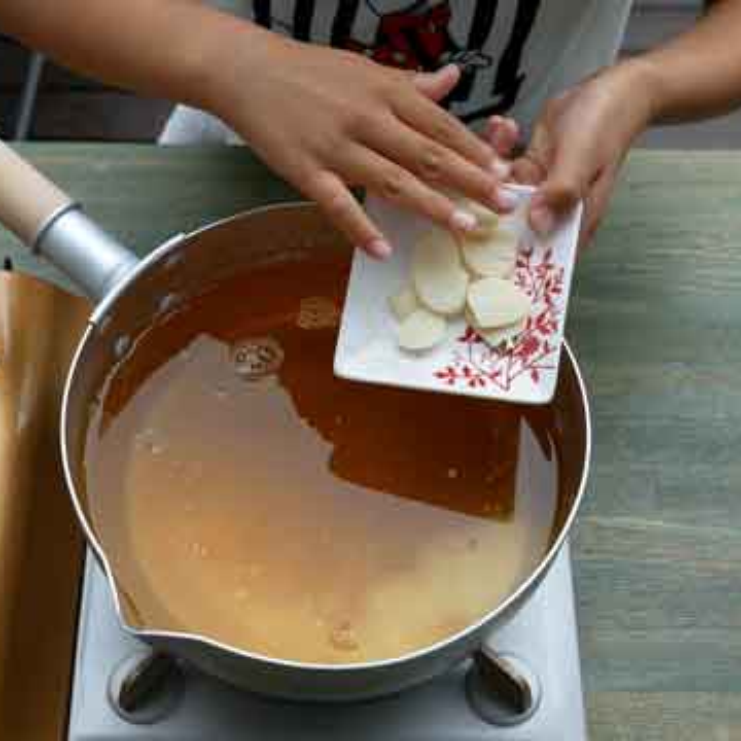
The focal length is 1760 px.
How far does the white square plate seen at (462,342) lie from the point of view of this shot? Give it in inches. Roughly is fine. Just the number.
28

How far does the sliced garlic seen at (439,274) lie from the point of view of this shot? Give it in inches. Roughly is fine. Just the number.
29

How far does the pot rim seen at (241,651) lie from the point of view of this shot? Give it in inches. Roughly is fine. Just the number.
25

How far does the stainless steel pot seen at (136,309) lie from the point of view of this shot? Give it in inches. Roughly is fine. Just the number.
29

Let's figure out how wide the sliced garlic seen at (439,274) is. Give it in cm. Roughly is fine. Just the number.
2

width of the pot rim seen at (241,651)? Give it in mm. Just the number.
197

